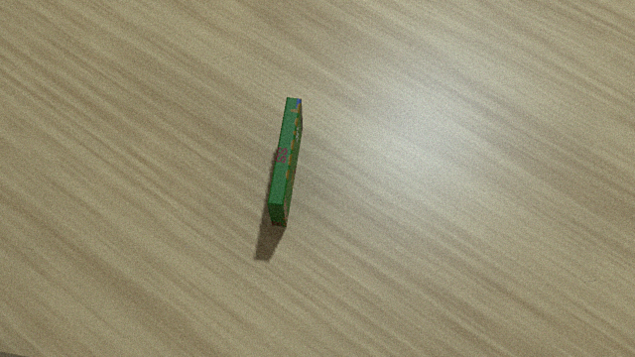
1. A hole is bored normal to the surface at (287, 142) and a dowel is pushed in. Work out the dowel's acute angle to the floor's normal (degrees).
2°.
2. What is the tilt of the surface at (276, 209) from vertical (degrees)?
1°.
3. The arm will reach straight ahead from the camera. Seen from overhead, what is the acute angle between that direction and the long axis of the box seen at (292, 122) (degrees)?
7°.
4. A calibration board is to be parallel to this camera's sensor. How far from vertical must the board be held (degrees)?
67°.
